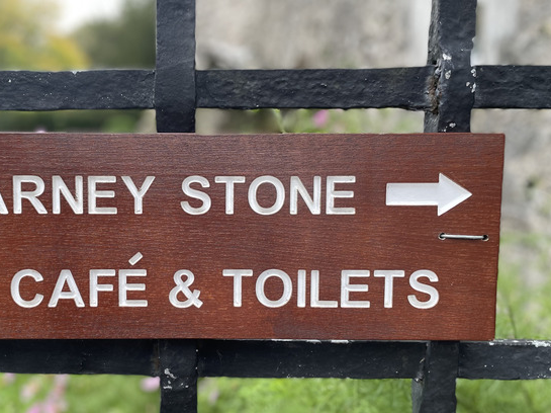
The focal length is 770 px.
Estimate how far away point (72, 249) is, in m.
0.555
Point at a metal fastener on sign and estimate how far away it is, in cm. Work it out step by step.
Pixel: (463, 237)
Edges: (438, 236), (488, 238)
Span in pixels = sqrt((488 - 438)^2 + (238 - 236)^2) = 50 px
Actual span ≈ 3.6 cm
Depth = focal length * actual span / span in pixels = 770 * 3.6 / 50 = 55.4 cm
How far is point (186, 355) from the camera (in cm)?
56.7
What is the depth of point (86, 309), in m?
0.558
